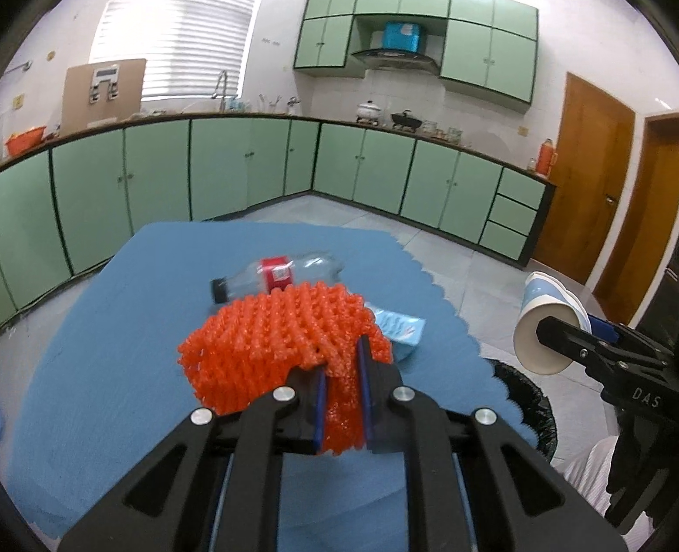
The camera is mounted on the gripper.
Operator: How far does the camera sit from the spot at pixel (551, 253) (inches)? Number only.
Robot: 82
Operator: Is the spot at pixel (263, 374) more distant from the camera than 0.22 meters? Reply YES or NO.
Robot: NO
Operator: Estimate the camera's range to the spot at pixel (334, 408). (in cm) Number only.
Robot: 9
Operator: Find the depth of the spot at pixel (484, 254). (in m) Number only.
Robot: 2.00
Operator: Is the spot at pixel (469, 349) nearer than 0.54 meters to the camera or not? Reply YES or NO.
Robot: YES
